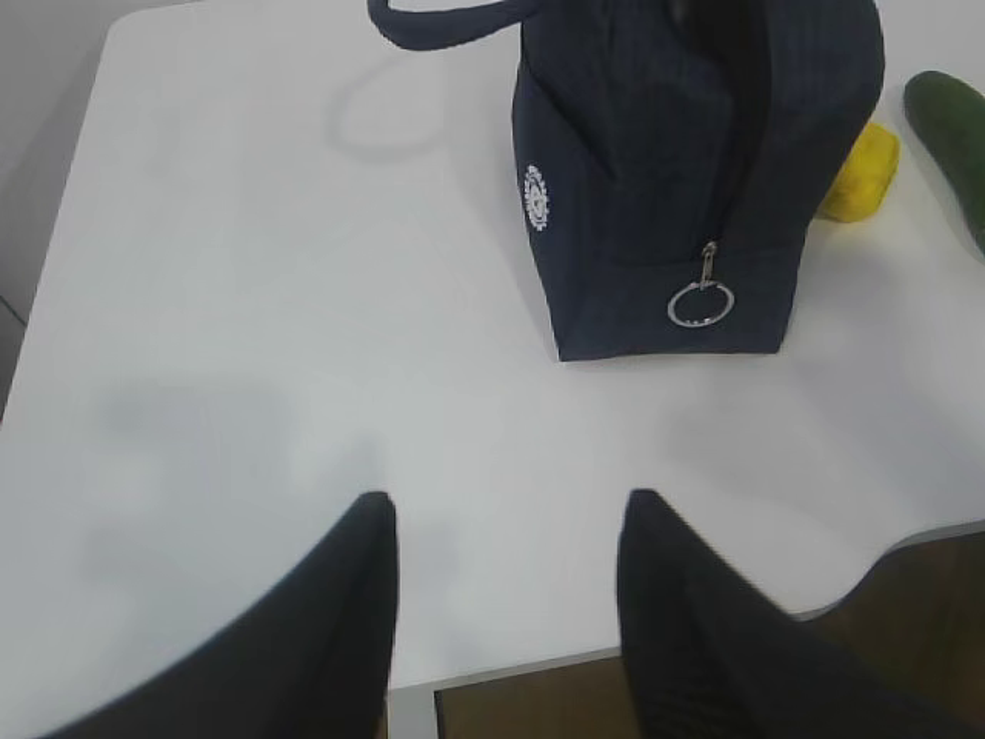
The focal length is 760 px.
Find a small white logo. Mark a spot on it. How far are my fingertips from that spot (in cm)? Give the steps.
Where the fingertips would meet: pixel (510, 567), depth: about 12.0 cm
Small white logo: pixel (534, 188), depth: about 40.3 cm
Ahead = object depth - fingertip depth = 40.3 - 12.0 = 28.3 cm
Right of the fingertips: about 1.9 cm
Down from the fingertips: about -11.8 cm
Distance = sqrt(ahead^2 + right^2 + down^2) = sqrt(28.3^2 + 1.9^2 + (-11.8)^2) = 30.7 cm
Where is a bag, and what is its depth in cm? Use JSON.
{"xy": [685, 130], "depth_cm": 29.6}
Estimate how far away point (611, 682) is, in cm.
32.2
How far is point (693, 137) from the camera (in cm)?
29.7
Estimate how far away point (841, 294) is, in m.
0.429
